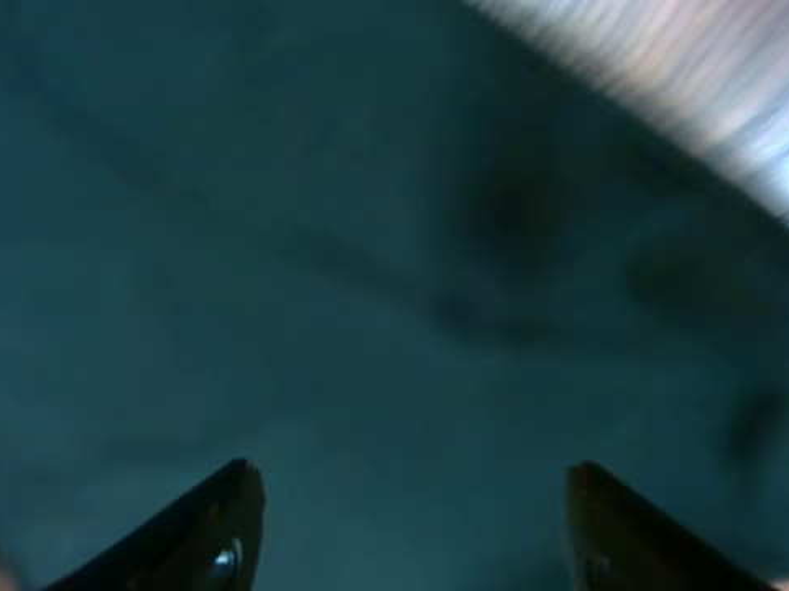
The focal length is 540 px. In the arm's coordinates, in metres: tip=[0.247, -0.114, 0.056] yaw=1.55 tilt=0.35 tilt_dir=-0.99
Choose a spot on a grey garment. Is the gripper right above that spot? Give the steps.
Grey garment: pixel (129, 133)
Spot straight below the gripper: (479, 289)
Offset right in the picture ≈ -0.104 m
Offset up in the picture ≈ 0.032 m
Picture right, in the arm's axes = (cos(yaw), sin(yaw)) = (cos(1.55), sin(1.55)) = (0.021, 1.000)
Picture up, in the arm's axes = (-sin(yaw), cos(yaw)) = (-1.000, 0.021)
Move = offset right × picture right + offset up × picture up = -0.104 × (0.021, 1.000) + 0.032 × (-1.000, 0.021) = (-0.034, -0.103) m
Target = tip + move = (0.247, -0.114) + (-0.034, -0.103) = (0.213, -0.217) m
Length of the move = √((-0.034)² + (-0.103)²) = 0.108 m
Lined up (within 0.02 m)? 0.108 ≥ 0.02, so no
